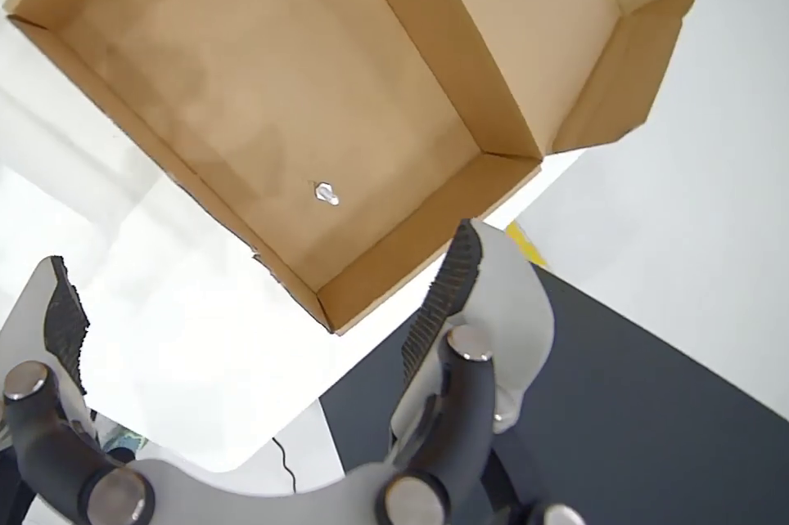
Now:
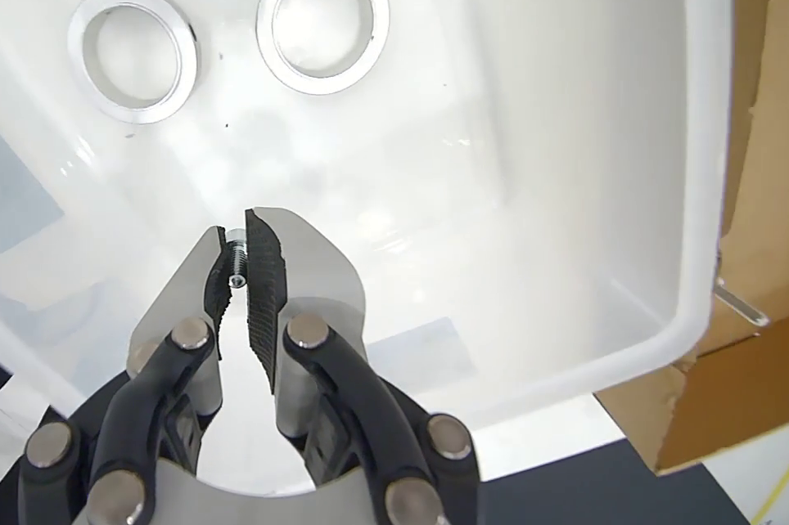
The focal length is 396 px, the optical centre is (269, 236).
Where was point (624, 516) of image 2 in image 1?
hidden
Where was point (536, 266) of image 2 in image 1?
[191, 226]
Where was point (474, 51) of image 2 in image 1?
[48, 133]
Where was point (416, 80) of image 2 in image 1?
[29, 159]
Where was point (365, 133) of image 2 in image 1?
[23, 195]
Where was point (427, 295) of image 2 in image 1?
[140, 271]
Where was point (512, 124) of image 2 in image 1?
[102, 156]
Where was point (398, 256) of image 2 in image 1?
[98, 254]
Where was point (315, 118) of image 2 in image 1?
out of view
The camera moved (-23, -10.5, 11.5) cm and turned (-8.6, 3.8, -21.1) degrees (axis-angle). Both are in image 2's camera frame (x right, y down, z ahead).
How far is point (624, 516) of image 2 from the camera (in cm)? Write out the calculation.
In image 1: hidden, so can't triangulate
Depth by eye: about 42.3 cm
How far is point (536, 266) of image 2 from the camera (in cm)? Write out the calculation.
In image 1: (191, 226)
Lens distortion: too large to triangulate
Depth by eye: about 22.2 cm
